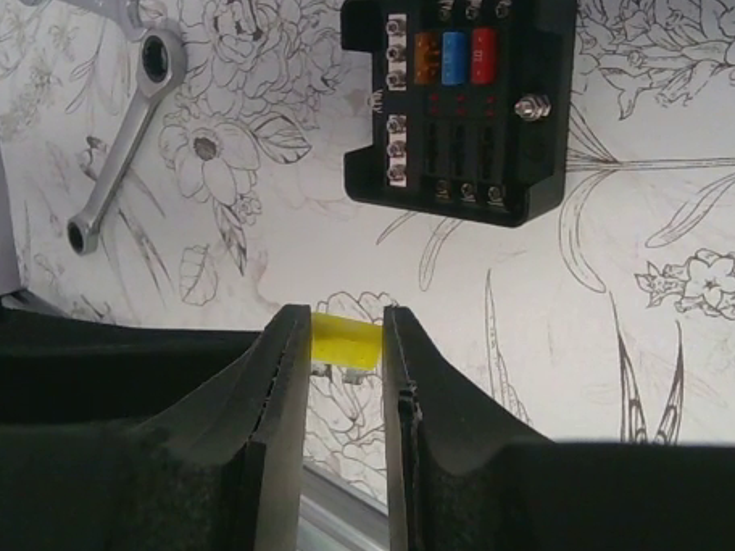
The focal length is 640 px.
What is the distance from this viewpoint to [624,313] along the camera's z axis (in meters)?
0.249

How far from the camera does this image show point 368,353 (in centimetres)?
15.3

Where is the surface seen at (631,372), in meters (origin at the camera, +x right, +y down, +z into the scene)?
(0.105, 0.039, 0.255)

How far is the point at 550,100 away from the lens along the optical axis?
0.757ft

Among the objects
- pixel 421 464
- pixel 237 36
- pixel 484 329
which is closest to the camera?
pixel 421 464

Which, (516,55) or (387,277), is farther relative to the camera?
(387,277)

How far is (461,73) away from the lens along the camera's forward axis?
0.233 m

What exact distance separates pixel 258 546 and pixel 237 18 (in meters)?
0.330

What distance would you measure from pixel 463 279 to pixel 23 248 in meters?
0.509

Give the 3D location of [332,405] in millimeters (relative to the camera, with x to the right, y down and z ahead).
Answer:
(-21, 76, 377)

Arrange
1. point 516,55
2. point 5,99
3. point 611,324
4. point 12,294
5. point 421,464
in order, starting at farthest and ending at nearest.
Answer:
point 12,294 > point 5,99 > point 611,324 > point 516,55 > point 421,464

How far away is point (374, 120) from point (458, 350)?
116 millimetres

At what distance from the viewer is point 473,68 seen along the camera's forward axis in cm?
22.7

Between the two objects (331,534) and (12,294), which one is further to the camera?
(12,294)

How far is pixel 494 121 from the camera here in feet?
0.774

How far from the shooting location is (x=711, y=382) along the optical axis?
23.6cm

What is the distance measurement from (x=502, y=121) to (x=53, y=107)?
1.375 ft

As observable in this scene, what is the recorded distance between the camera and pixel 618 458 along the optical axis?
0.113 feet

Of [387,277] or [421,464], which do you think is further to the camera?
[387,277]

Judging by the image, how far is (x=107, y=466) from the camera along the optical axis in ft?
0.117

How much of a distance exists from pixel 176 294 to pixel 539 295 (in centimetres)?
28.2

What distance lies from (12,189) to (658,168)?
0.589m

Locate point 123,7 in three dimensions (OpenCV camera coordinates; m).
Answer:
(-0.160, -0.176, 0.401)
